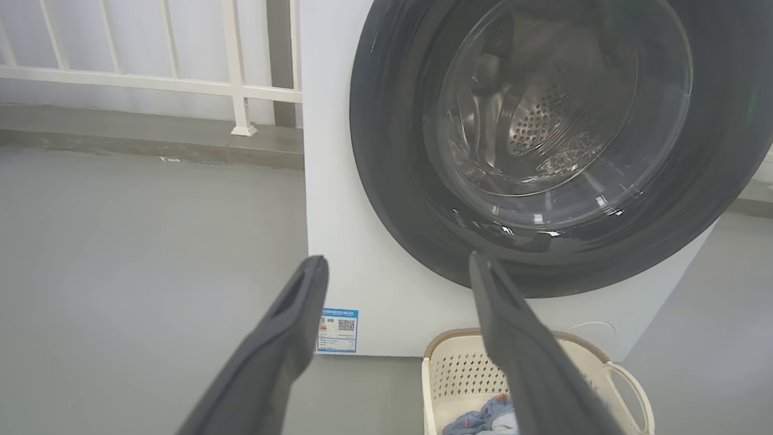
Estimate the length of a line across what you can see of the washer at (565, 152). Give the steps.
Actual span ≈ 52.5 cm
Endpoints: (305, 152), (765, 152)
Span in the image = 765 − 305 = 460 px
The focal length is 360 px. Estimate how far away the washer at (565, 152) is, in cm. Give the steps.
Distance from the camera = focal length × actual span ÷ span in the image = 360 × 52.5 ÷ 460 = 41.1 cm
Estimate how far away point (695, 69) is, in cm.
38.5
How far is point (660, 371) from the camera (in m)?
0.674
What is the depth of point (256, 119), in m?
1.214
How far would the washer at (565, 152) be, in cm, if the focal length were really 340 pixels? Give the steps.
Distance from the camera = focal length × actual span ÷ span in the image = 340 × 52.5 ÷ 460 = 38.8 cm
